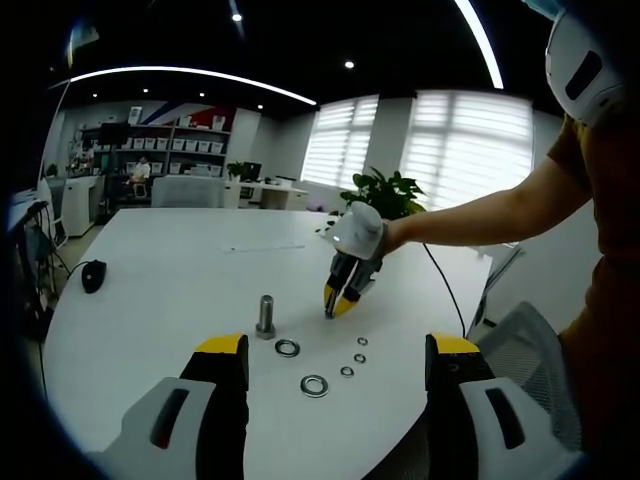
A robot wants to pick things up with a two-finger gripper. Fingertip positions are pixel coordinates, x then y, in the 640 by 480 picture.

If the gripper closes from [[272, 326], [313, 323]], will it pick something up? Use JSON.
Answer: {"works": false, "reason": "misses"}

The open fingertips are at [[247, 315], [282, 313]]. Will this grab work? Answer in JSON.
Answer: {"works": true}

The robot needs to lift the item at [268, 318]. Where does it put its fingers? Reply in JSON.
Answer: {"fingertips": [[247, 312], [285, 320]]}

